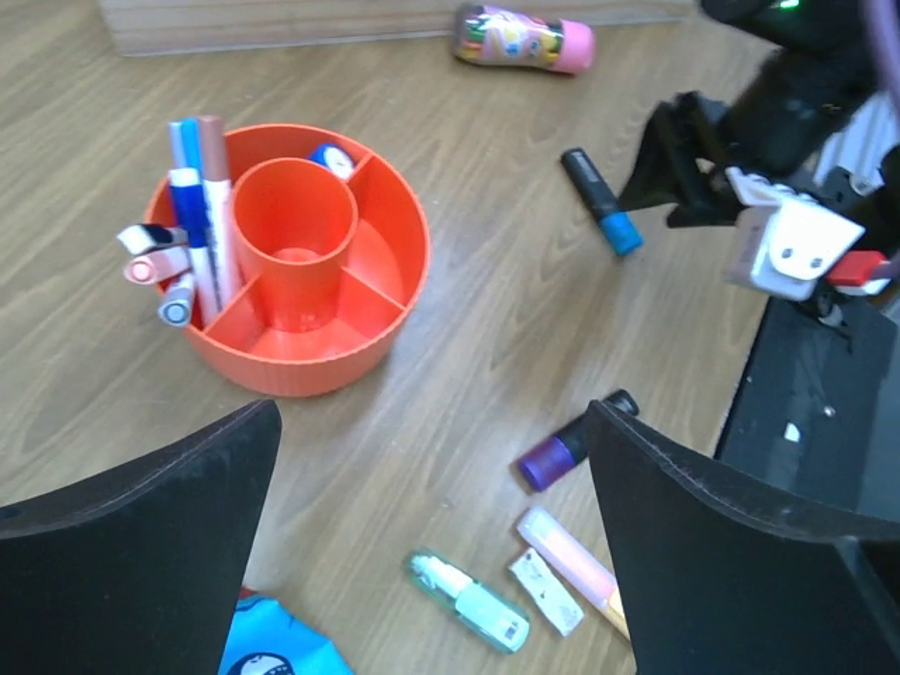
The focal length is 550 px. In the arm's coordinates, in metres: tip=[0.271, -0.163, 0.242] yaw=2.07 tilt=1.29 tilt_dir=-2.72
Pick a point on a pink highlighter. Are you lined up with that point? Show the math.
Pink highlighter: at (568, 556)
Where the gripper would land if lowered straight down: (362, 508)
Offset right in the image ~ 0.135 m
Offset up in the image ~ -0.029 m
Image right, in the arm's axes = (cos(yaw), sin(yaw)) = (cos(2.07), sin(2.07)) = (-0.479, 0.878)
Image up, in the arm's axes = (-sin(yaw), cos(yaw)) = (-0.878, -0.479)
Move = offset right * image right + offset up * image up = 0.135 * (-0.479, 0.878) + (-0.029) * (-0.878, -0.479) = (-0.039, 0.132) m
Goal = tip + move = (0.271, -0.163) + (-0.039, 0.132) = (0.232, -0.031) m
Length of the move = sqrt((-0.039)**2 + 0.132**2) = 0.138 m
Lined up (within 0.02 m)? 0.138 >= 0.02, so no
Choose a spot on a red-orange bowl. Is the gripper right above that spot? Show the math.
Red-orange bowl: at (303, 369)
Where the gripper would land if lowered straight down: (362, 508)
Offset right in the image ~ -0.041 m
Offset up in the image ~ 0.059 m
Image right, in the arm's axes = (cos(yaw), sin(yaw)) = (cos(2.07), sin(2.07)) = (-0.479, 0.878)
Image up, in the arm's axes = (-sin(yaw), cos(yaw)) = (-0.878, -0.479)
Move = offset right * image right + offset up * image up = -0.041 * (-0.479, 0.878) + 0.059 * (-0.878, -0.479) = (-0.032, -0.064) m
Goal = tip + move = (0.271, -0.163) + (-0.032, -0.064) = (0.239, -0.227) m
Length of the move = sqrt((-0.032)**2 + (-0.064)**2) = 0.072 m
Lined up (within 0.02 m)? 0.072 >= 0.02, so no
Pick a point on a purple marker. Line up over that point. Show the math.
Purple marker: at (563, 447)
Where the gripper would land if lowered straight down: (362, 508)
Offset right in the image ~ 0.134 m
Offset up in the image ~ 0.042 m
Image right, in the arm's axes = (cos(yaw), sin(yaw)) = (cos(2.07), sin(2.07)) = (-0.479, 0.878)
Image up, in the arm's axes = (-sin(yaw), cos(yaw)) = (-0.878, -0.479)
Move = offset right * image right + offset up * image up = 0.134 * (-0.479, 0.878) + 0.042 * (-0.878, -0.479) = (-0.101, 0.098) m
Goal = tip + move = (0.271, -0.163) + (-0.101, 0.098) = (0.170, -0.065) m
Length of the move = sqrt((-0.101)**2 + 0.098**2) = 0.141 m
Lined up before the move (within 0.02 m)? 0.141 >= 0.02, so no
